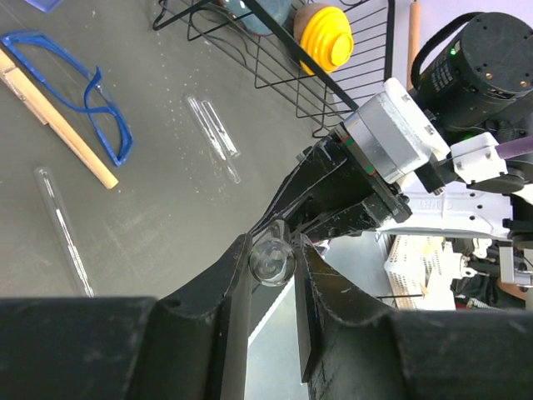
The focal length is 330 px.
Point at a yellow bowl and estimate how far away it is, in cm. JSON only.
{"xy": [326, 41], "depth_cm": 58.5}
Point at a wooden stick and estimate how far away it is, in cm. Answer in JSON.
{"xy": [93, 162], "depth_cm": 34.2}
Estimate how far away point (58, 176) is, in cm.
32.7
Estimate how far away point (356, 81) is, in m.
0.710
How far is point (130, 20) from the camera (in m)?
0.388
